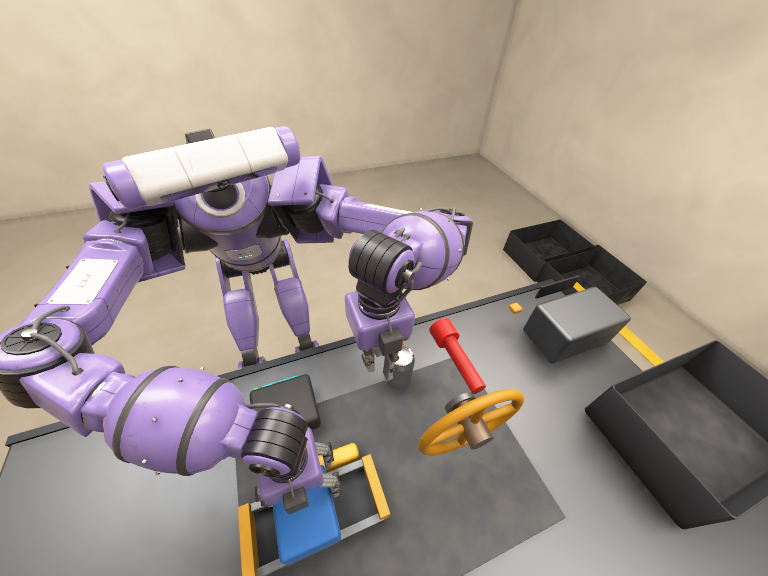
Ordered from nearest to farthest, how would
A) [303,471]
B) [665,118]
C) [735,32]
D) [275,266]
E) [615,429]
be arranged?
[303,471] < [615,429] < [275,266] < [735,32] < [665,118]

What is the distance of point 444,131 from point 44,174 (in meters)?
3.399

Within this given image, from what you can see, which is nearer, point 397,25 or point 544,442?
point 544,442

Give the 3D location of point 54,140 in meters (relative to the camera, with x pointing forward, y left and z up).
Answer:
(2.283, 2.344, 1.049)

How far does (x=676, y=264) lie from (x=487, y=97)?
229.4 centimetres

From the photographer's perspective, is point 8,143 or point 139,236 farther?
point 8,143

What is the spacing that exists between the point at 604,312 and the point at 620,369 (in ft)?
0.554

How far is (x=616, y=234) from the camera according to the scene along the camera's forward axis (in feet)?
7.971

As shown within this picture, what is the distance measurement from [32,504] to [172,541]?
0.296 meters

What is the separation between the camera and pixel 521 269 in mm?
2344

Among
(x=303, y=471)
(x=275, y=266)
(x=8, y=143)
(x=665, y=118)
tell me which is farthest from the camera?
(x=8, y=143)

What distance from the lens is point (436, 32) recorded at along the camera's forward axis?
2689mm

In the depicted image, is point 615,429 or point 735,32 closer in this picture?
point 615,429

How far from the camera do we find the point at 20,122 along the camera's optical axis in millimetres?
2158

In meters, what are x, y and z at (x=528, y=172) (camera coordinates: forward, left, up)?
(3.083, -1.388, 1.109)

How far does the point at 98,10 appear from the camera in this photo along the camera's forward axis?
1.946m

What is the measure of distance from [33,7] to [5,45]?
29.5 cm

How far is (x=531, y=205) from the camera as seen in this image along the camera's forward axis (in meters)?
2.957

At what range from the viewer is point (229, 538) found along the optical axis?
59.7cm

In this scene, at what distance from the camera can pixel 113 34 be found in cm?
203.6

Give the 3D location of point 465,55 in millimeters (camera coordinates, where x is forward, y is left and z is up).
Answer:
(2901, -737, 2102)

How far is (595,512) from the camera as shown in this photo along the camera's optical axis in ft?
2.130

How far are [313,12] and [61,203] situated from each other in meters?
2.459
